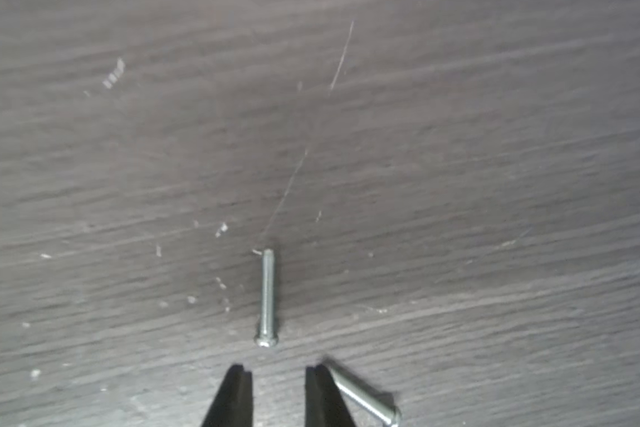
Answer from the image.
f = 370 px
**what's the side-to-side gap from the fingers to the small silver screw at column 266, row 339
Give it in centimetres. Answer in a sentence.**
To line the gripper up with the small silver screw at column 266, row 339, it needs to move 1.1 centimetres to the left.

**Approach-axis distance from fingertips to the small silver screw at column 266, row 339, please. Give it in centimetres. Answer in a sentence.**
Counting only the direction the gripper points, the small silver screw at column 266, row 339 is ahead of the jaw tips by 3.9 centimetres.

